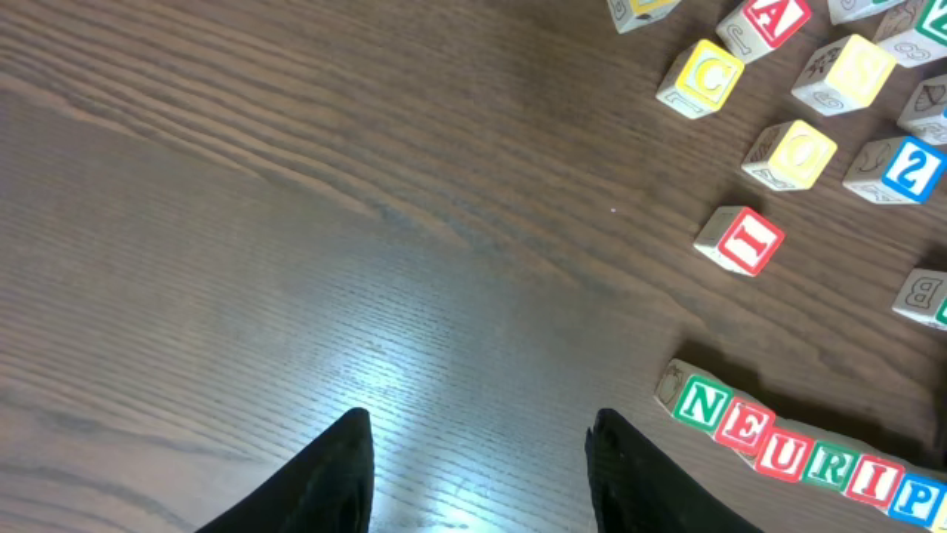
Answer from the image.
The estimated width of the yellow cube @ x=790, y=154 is 4.0cm.
